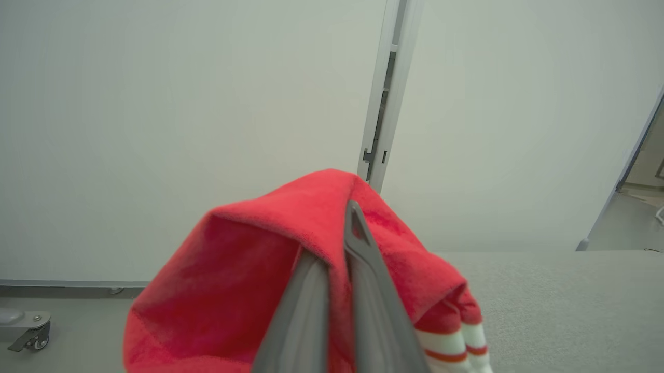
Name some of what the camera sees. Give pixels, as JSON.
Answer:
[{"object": "clothing", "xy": [249, 290]}]

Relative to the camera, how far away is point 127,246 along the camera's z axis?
2.091ft

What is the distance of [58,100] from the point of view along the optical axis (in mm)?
497

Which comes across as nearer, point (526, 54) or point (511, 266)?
point (511, 266)

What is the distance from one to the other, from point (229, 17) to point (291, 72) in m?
0.163

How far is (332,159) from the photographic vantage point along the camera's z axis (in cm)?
67.3

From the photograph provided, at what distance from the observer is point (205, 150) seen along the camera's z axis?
0.598 meters

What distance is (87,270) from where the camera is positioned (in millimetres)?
637

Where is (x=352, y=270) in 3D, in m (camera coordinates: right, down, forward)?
(0.006, 0.025, 0.075)

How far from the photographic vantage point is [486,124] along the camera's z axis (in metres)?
0.723

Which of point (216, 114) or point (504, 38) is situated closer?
point (216, 114)

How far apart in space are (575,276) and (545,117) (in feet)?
1.704

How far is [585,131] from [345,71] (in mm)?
842

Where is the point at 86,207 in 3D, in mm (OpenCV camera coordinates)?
(-589, 54, 584)

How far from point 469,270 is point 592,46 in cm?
81.4

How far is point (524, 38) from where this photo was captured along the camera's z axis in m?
0.654

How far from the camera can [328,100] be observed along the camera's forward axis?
2.029ft
